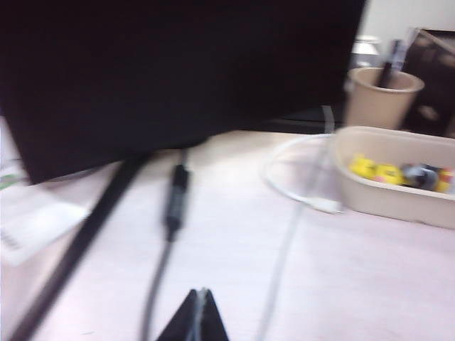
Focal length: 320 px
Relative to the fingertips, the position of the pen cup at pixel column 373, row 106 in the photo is higher.
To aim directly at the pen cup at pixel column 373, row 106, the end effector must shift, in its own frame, down.
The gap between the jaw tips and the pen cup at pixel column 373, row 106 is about 334 mm.
